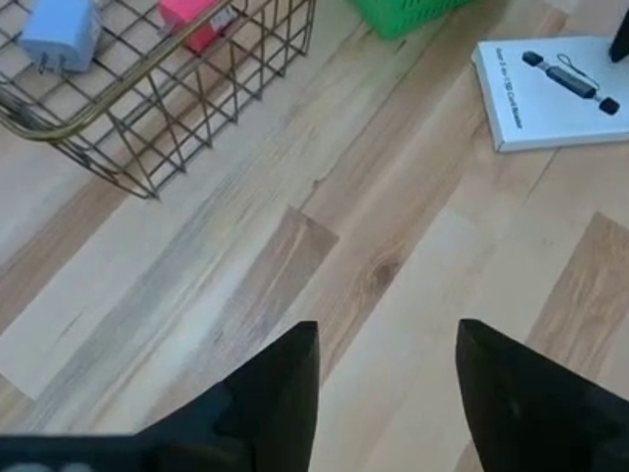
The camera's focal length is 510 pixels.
left/right + up/down from the tool axis to the lilac cube at pixel (x=56, y=30)
A rough figure will do. Jog 8 inches left and 3 inches up.
How far in the gripper's pointing direction does the lilac cube at pixel (x=56, y=30) lie beyond the fingertips? A rough figure will do. Estimated 11 inches.
